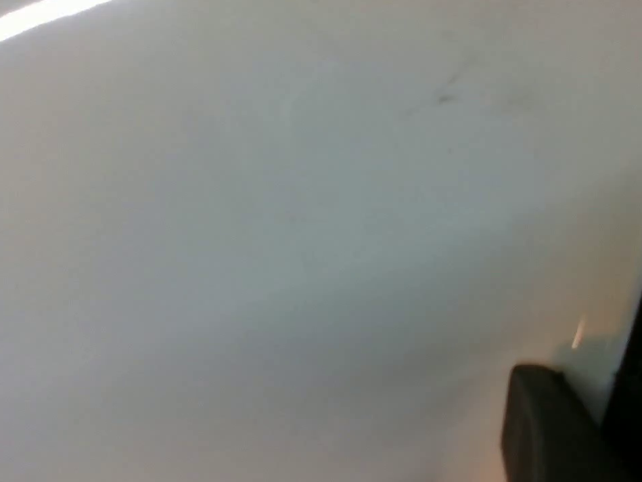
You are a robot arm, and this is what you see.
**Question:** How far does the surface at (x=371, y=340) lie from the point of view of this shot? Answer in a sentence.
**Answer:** From the viewpoint of this photo, the surface at (x=371, y=340) is 118 mm away.

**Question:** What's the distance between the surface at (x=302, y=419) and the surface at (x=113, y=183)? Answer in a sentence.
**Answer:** distance from the surface at (x=302, y=419) to the surface at (x=113, y=183) is roughly 58 mm

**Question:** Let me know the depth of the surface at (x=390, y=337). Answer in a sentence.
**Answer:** The surface at (x=390, y=337) is at a depth of 118 mm.

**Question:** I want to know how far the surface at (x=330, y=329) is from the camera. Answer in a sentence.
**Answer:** From where the picture was taken, the surface at (x=330, y=329) is about 118 mm away.

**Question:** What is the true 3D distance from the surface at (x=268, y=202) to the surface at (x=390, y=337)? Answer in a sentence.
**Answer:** The distance from the surface at (x=268, y=202) to the surface at (x=390, y=337) is 35 mm.

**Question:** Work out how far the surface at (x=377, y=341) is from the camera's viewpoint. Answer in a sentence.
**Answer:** The photo places the surface at (x=377, y=341) at a depth of 118 mm.

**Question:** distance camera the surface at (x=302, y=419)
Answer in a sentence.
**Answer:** Relative to the camera, the surface at (x=302, y=419) sits at a depth of 122 mm.

